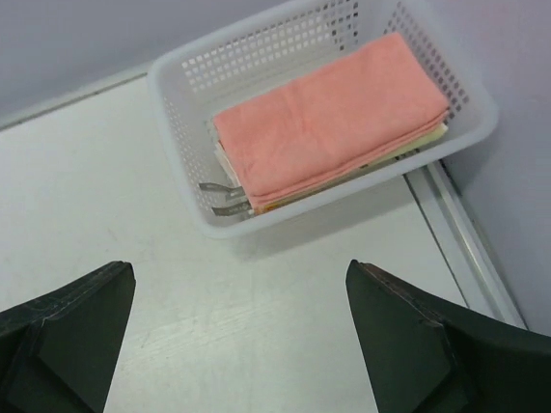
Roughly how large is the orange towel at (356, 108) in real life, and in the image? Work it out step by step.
True span: about 24.6 cm
Edge pixels: (233, 166), (426, 76)
Span in the image = sqrt((426 - 233)^2 + (166 - 76)^2) = 213 px
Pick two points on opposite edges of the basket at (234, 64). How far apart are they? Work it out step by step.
True span: about 34.2 cm
Edge pixels: (168, 157), (453, 45)
Span in the image = sqrt((453 - 168)^2 + (157 - 45)^2) = 306 px
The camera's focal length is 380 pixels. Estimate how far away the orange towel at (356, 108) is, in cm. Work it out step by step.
Depth = focal length * true span / span in the image = 380 * 24.6 / 213 = 43.9 cm
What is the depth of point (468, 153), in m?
0.461
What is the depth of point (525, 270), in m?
0.423
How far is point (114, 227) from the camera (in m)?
0.533
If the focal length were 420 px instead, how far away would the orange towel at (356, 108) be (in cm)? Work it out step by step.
Depth = focal length * true span / span in the image = 420 * 24.6 / 213 = 48.5 cm
